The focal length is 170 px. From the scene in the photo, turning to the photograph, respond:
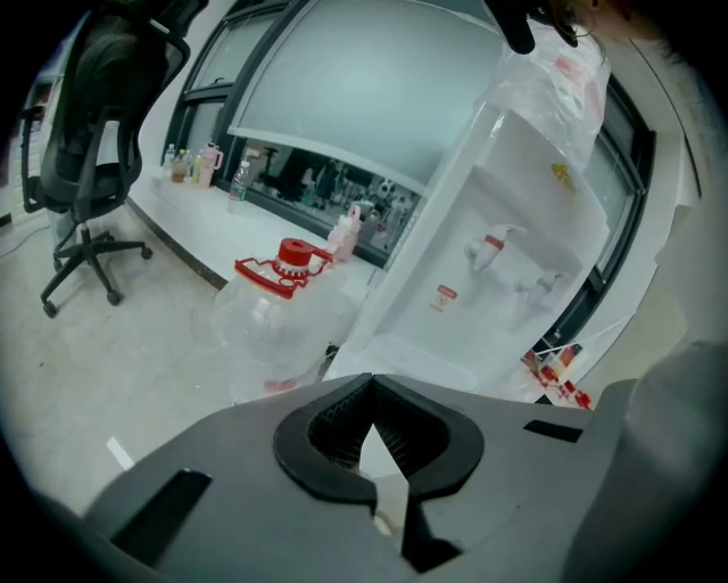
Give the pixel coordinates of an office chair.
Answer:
(97,149)

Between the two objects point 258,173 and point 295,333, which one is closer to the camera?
point 295,333

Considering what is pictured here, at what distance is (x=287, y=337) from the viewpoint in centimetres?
29.0

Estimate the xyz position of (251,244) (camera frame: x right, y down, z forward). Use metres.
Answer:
(-0.453, -0.180, 0.591)

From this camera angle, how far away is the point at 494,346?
0.265 metres

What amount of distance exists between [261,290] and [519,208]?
407 mm

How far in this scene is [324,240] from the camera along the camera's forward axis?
31.15 inches

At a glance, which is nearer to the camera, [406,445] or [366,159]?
[406,445]

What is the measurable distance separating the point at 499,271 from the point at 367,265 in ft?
1.897

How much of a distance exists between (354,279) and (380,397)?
21.08 inches

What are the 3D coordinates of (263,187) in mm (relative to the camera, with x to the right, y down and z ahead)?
(-648, -640, 884)

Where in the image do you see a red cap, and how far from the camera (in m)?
[295,253], 0.282 m

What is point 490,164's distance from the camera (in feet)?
0.489

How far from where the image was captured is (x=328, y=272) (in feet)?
1.301

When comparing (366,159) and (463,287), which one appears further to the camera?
(366,159)

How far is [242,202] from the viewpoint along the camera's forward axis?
0.595 metres

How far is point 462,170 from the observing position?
0.161m

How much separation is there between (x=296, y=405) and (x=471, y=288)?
0.267m

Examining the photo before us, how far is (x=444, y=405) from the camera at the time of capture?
0.202ft
